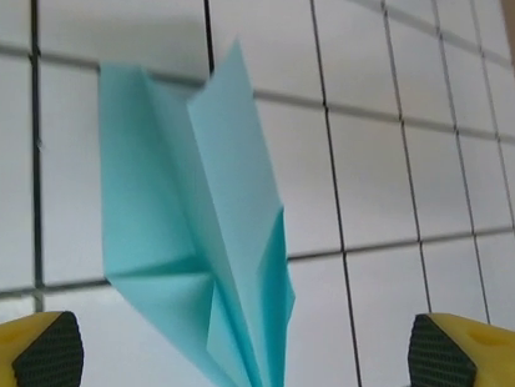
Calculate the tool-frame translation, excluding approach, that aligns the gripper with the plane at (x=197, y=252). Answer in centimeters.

left by 2.3 centimeters; down by 8.3 centimeters

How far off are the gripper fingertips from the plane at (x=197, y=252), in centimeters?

15.9 centimeters

